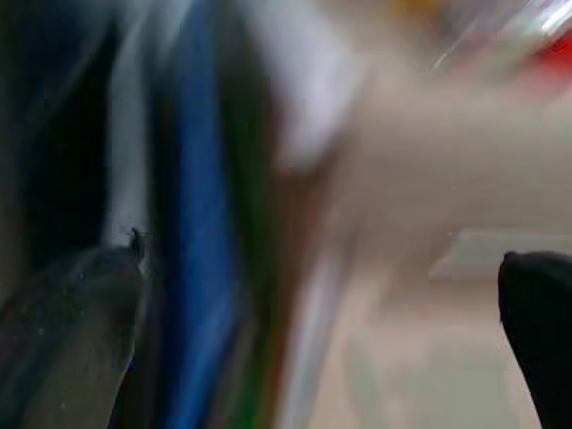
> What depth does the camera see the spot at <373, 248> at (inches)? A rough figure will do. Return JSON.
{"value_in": 12}
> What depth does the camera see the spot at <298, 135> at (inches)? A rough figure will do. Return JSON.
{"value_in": 10}
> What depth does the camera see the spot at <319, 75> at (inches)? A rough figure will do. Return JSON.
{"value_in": 11}
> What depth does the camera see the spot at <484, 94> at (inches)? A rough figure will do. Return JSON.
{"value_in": 11}
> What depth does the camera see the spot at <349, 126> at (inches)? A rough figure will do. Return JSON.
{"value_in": 10}
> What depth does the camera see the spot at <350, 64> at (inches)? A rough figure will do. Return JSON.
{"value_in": 11}
